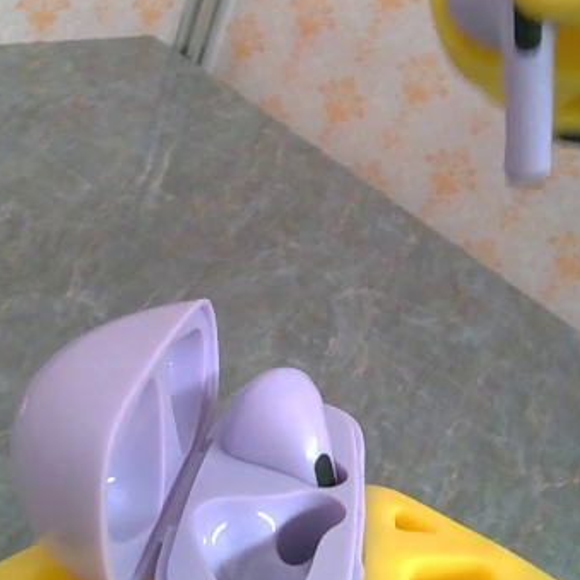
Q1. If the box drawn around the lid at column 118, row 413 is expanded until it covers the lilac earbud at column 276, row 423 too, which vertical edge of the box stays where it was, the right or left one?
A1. Left

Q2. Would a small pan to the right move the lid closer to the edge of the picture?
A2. Yes

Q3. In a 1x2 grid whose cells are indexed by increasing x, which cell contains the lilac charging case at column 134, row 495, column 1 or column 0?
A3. Column 0

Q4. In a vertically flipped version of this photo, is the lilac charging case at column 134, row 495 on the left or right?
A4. Left

